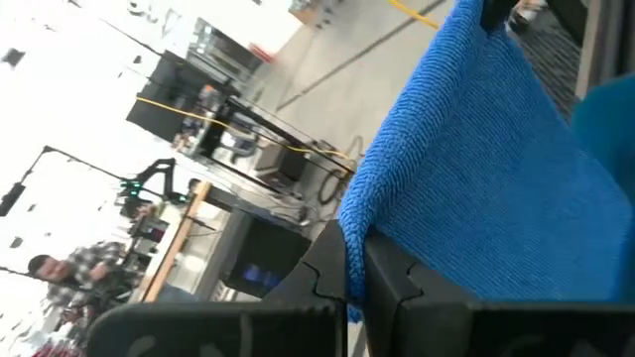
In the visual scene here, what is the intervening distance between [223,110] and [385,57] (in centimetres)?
147.7

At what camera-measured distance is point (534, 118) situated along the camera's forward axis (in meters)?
0.143

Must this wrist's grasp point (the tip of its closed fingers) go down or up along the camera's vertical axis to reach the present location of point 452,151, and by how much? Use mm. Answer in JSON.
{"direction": "up", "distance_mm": 31}

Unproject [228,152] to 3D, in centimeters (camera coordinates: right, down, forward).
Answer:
(-102.4, -33.4, 360.1)

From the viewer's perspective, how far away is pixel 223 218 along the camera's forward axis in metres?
2.588

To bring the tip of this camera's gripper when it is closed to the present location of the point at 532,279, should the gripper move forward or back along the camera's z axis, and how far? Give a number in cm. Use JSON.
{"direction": "forward", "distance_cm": 3.3}

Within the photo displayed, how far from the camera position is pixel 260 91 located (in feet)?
15.738

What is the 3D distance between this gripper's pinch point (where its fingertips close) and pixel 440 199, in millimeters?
37

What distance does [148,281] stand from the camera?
2198 mm

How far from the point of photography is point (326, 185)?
2636mm

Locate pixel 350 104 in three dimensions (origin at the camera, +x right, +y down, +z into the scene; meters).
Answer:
(0.282, -0.712, 2.954)

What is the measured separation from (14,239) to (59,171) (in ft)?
2.083

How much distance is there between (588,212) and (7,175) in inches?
142.25

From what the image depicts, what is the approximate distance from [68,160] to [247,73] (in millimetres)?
2635

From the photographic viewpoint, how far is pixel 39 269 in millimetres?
2553

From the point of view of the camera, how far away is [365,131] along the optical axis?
250.0cm

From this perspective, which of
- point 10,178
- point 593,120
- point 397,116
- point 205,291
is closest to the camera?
point 397,116

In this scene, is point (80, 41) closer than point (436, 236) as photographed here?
No

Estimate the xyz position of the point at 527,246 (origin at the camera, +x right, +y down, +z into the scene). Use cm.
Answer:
(9.3, 2.9, 14.3)

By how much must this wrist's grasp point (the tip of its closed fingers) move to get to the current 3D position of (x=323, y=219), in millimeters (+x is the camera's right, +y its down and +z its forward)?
(20, 264, 2313)

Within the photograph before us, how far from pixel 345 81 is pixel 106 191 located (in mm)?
2498

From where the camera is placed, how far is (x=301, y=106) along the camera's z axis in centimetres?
412.0

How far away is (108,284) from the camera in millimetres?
2271

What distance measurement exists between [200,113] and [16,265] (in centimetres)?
197.2

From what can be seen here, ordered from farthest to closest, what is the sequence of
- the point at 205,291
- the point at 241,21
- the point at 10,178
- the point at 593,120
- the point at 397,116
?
1. the point at 241,21
2. the point at 10,178
3. the point at 205,291
4. the point at 593,120
5. the point at 397,116

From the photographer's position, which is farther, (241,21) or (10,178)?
(241,21)

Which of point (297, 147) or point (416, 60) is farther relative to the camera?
point (297, 147)
